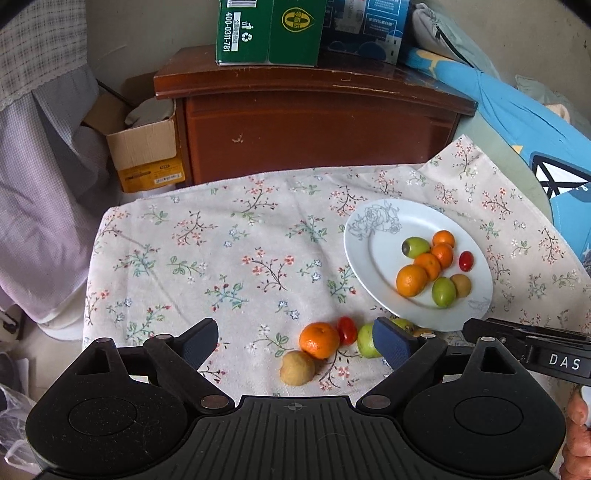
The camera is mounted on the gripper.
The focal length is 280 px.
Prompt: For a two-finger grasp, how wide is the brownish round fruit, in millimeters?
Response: 28

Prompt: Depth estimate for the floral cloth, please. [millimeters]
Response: 291

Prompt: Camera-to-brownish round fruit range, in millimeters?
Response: 199

